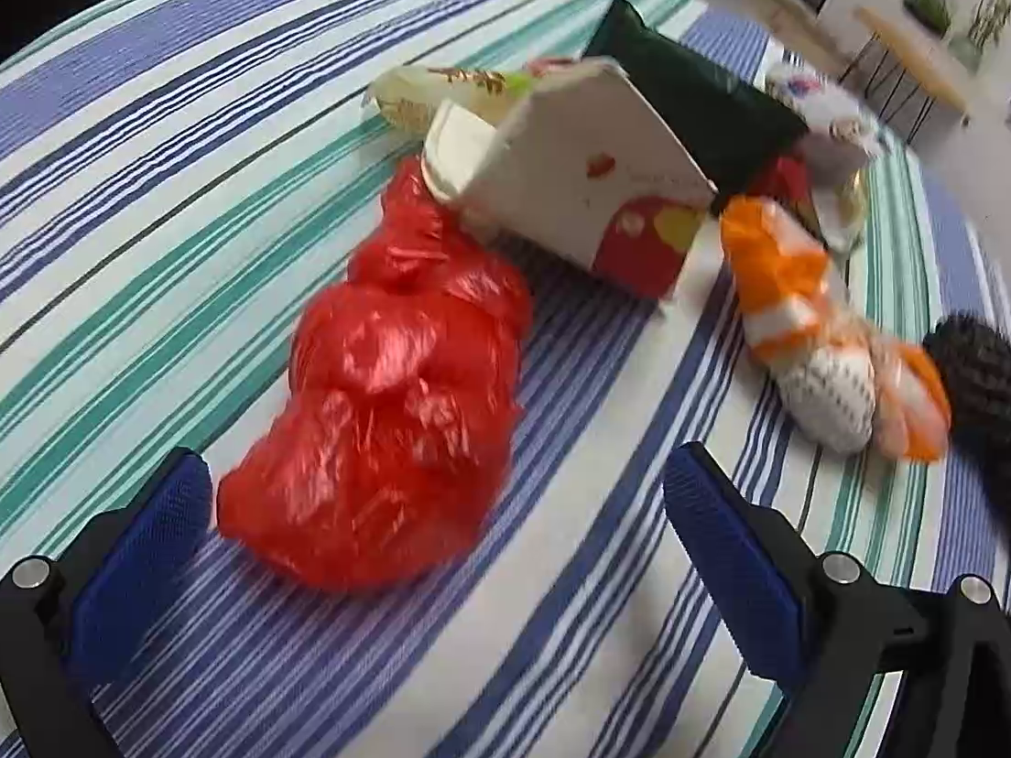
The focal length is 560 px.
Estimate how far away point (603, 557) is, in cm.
12.1
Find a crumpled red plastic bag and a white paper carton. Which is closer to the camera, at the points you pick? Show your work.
Crumpled red plastic bag: pixel (395, 413), depth ≈ 9.9 cm
White paper carton: pixel (587, 174), depth ≈ 12.2 cm
Comparison: 9.9 < 12.2
Closer to the camera: crumpled red plastic bag
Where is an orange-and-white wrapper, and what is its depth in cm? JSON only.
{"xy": [816, 330], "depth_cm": 13.7}
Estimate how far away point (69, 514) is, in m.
0.10
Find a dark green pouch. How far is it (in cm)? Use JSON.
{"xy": [697, 101], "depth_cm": 16.6}
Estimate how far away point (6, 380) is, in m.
0.11
